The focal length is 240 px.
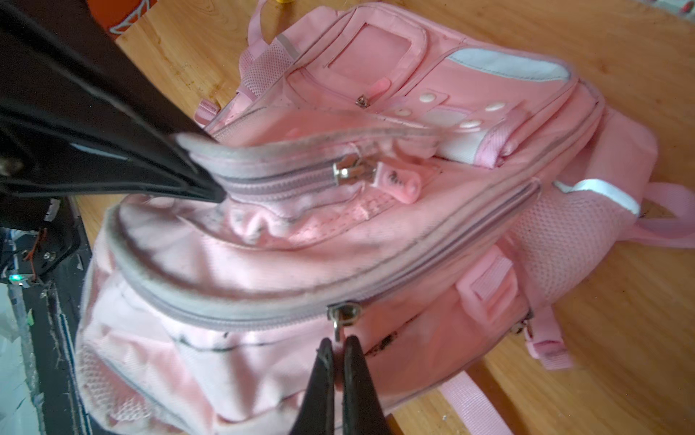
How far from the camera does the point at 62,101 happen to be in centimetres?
6.8

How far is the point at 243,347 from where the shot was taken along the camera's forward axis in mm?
86

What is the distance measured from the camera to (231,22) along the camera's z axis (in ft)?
1.441

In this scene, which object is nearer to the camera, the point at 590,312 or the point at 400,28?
the point at 590,312

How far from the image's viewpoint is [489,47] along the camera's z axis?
226 millimetres

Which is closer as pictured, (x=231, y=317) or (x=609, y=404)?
(x=231, y=317)

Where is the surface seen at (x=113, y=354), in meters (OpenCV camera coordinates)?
(-0.097, 0.058, 0.104)

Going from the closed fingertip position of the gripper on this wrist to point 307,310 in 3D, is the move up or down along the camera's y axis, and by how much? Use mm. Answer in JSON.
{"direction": "up", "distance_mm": 19}

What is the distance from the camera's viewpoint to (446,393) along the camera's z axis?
0.679 ft

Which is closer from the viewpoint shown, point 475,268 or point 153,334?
point 153,334

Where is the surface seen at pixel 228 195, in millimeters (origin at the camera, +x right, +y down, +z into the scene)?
(-41, -5, 90)

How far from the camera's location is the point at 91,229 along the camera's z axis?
1.226 feet

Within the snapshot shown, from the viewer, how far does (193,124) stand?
0.088 metres

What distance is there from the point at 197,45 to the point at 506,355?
614mm

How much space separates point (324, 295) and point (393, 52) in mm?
275

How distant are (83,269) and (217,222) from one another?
43.1 centimetres

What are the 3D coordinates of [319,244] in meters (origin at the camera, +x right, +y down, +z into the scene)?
(-0.008, 0.012, 0.092)

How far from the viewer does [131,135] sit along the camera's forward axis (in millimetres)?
75

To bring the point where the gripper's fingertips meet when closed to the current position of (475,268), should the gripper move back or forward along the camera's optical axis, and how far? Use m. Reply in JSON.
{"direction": "forward", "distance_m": 0.034}

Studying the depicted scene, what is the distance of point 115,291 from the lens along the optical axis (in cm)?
9.6

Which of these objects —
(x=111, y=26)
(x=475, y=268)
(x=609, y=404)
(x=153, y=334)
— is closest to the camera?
(x=153, y=334)

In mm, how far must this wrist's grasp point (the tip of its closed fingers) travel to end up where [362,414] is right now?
35

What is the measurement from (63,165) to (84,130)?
0.044 meters

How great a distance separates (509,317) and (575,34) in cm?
33.2

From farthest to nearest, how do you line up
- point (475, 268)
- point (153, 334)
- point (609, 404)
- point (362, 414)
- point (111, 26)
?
1. point (111, 26)
2. point (609, 404)
3. point (475, 268)
4. point (153, 334)
5. point (362, 414)

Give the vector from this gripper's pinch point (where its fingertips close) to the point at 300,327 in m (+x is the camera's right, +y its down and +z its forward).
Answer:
(-0.013, -0.011, -0.007)

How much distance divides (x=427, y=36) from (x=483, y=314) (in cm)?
26.7
